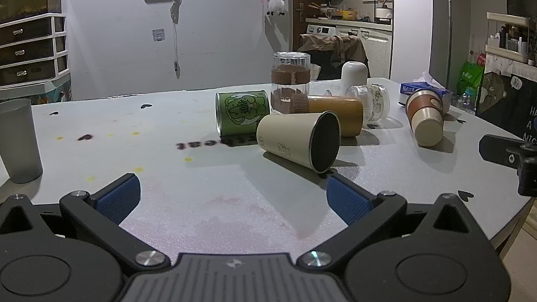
Operator: Does the green can at (239, 111) measure less than 3.7 cm from side to side?
Robot: No.
Operator: For this image, determine the depth of the green can at (239, 111). Report lengths in centimeters.
Robot: About 45.1 cm.
Operator: distance camera the grey tumbler at (11, 123)
Report lengths in centimeters.
Robot: About 29.7 cm.
